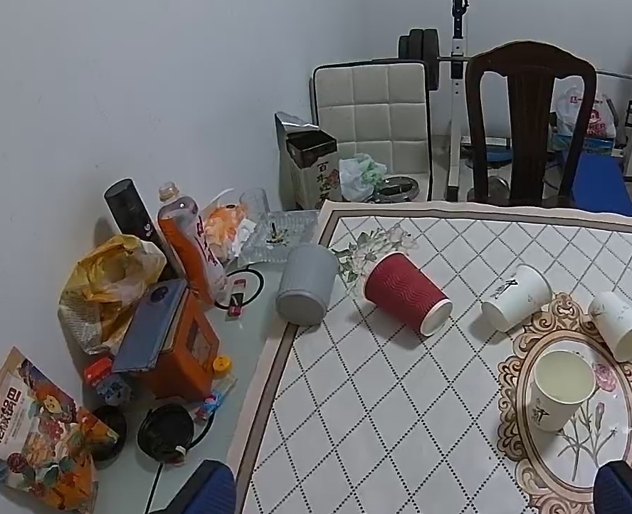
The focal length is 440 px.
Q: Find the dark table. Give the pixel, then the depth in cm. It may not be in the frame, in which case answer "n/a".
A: n/a
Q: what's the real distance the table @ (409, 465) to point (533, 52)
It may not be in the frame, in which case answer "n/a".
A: 120.9 cm
